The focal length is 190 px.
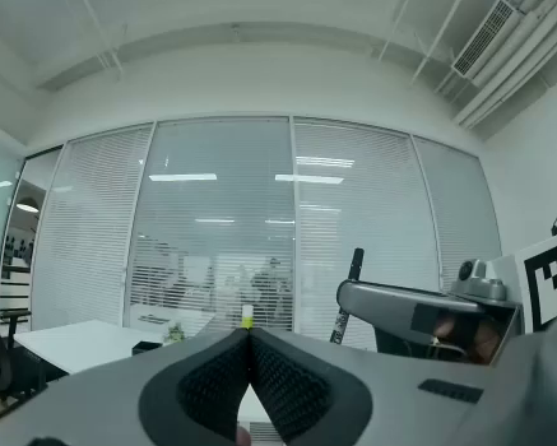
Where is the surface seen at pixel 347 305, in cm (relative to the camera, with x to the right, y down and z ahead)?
(5.4, 6.1, 13.9)

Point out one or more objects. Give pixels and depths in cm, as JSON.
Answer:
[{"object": "marker", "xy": [339, 325], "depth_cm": 15.2}]

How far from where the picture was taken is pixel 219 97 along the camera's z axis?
1.418 meters

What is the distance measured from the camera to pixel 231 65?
1.562 m

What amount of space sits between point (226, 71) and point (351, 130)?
1.245 metres

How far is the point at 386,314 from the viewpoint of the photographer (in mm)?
115

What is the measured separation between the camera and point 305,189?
127.9 cm

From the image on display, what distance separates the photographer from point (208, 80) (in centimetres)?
146.7

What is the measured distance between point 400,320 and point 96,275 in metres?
1.559

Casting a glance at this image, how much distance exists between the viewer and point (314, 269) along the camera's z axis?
1137mm

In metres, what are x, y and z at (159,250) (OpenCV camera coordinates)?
(-0.734, 0.166, 1.042)

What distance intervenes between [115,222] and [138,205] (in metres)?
0.212

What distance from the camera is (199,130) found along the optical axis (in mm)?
1325

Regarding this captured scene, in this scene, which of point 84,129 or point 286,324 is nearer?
point 286,324

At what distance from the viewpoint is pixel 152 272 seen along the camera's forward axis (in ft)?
3.275

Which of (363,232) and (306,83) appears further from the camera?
(306,83)

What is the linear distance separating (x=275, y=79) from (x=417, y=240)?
1.754m
